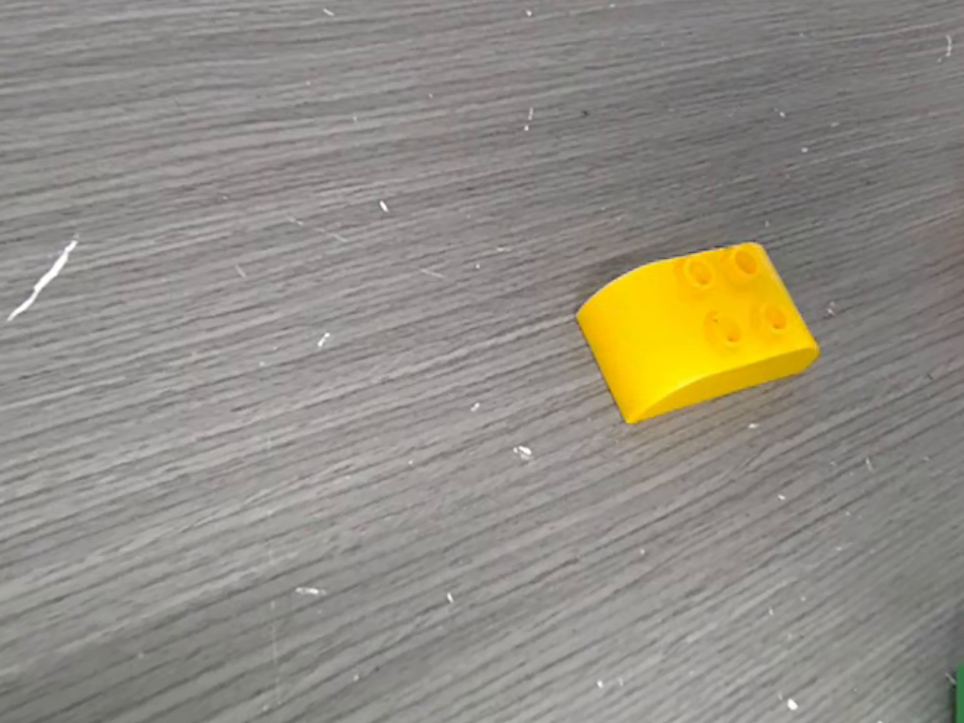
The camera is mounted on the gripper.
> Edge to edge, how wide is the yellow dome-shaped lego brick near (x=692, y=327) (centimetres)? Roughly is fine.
3 cm.
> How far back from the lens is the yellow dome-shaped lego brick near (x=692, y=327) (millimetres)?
244 mm.
